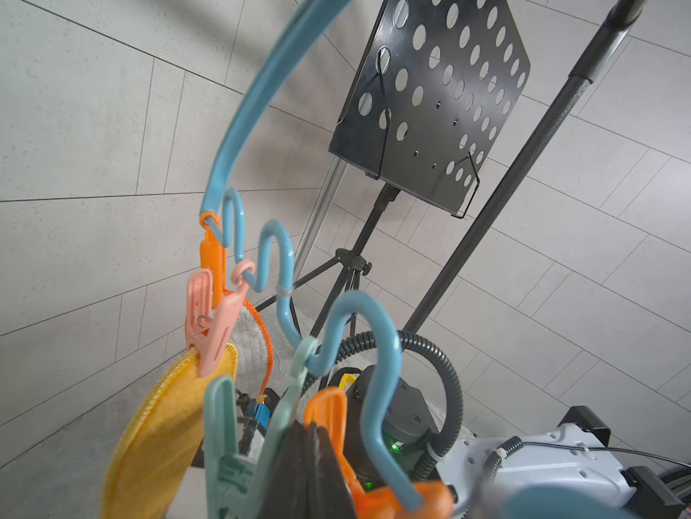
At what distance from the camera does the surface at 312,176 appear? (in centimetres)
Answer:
~70.5 centimetres.
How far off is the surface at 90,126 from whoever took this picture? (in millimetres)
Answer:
~231 millimetres.
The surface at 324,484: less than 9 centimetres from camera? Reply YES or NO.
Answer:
YES.
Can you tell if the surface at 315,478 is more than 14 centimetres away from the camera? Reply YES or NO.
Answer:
NO.
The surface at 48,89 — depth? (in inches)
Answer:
~7.7 inches.
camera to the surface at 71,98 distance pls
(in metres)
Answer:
~0.211 metres.
